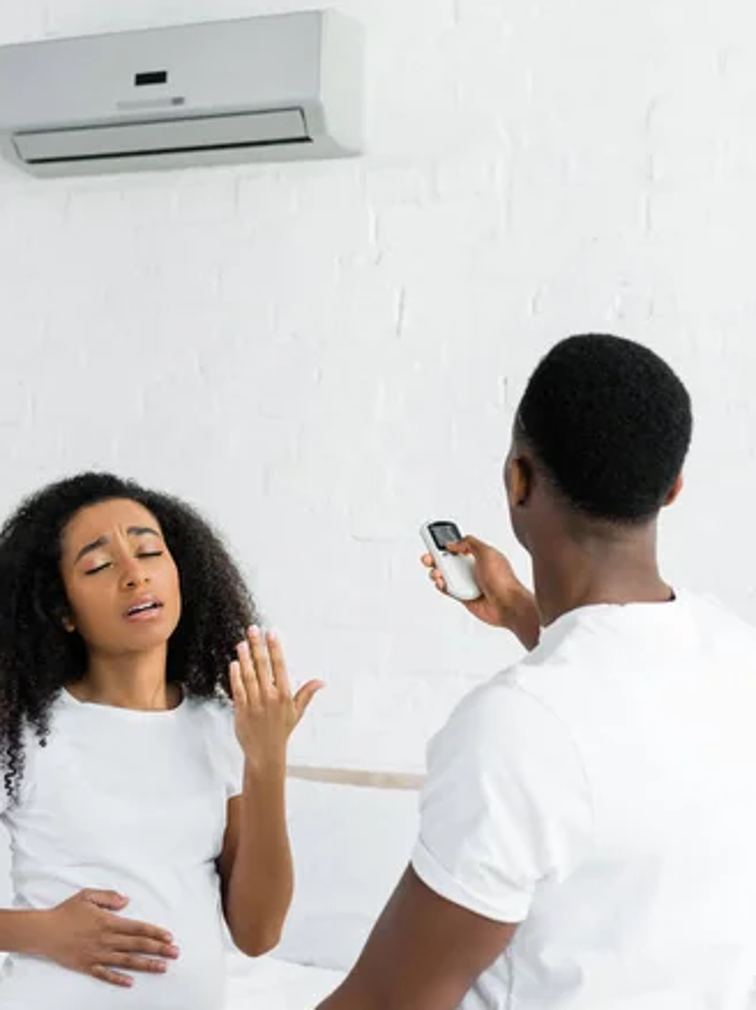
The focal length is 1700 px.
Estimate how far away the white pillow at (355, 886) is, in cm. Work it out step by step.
Edges: (354, 785), (337, 971)
Actual span ≈ 31.9 cm
Span in pixels = √((354 − 337)² + (971 − 785)²) = 187 px
Depth = focal length × actual span / span in pixels = 1700 × 31.9 / 187 = 290.0 cm
